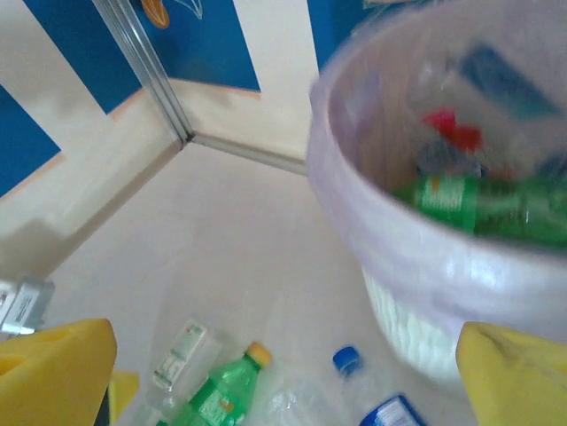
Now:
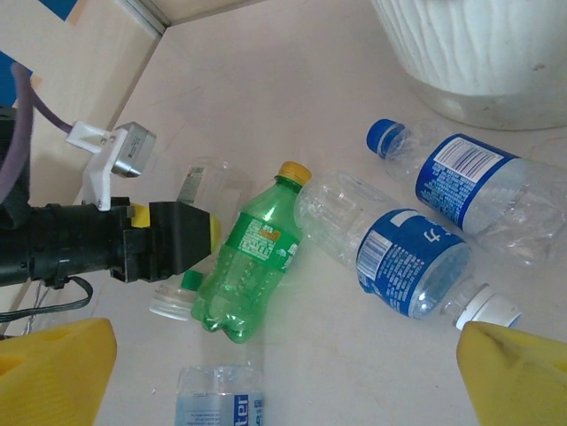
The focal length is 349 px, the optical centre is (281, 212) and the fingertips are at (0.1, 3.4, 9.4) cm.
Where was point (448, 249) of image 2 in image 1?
out of view
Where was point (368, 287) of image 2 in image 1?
out of view
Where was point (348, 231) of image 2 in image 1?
out of view
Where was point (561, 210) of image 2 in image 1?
out of view
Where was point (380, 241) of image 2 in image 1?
out of view
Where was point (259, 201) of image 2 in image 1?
[226, 369]
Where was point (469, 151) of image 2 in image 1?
[402, 418]
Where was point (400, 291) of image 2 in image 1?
out of view
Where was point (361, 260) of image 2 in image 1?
out of view
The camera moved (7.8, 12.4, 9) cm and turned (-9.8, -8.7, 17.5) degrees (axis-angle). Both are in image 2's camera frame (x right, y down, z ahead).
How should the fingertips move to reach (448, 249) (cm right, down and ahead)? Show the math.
Match in image 1: out of view, so can't triangulate
Depth by eye ≈ 20.5 cm
Right of the camera = (x - centre x) × depth / focal length = (448 - 281) × 20.5 / 349 = 9.8 cm
Down from the camera = (y - centre y) × depth / focal length = (249 - 212) × 20.5 / 349 = 2.2 cm
Offset = (right, down, depth) - fingertips = (9.8, 2.2, 20.5) - (0.1, 3.4, 9.4) = (9.7, -1.2, 11.1) cm
Is that point where the fingertips would close? no
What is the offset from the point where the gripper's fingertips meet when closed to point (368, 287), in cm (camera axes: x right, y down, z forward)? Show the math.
Match in image 1: out of view, so can't triangulate
Depth by eye ≈ 23.6 cm
Right of the camera = (x - centre x) × depth / focal length = (368 - 281) × 23.6 / 349 = 5.9 cm
Down from the camera = (y - centre y) × depth / focal length = (287 - 212) × 23.6 / 349 = 5.1 cm
Offset = (right, down, depth) - fingertips = (5.9, 5.1, 23.6) - (0.1, 3.4, 9.4) = (5.8, 1.7, 14.2) cm
Is that point where the fingertips would close? no
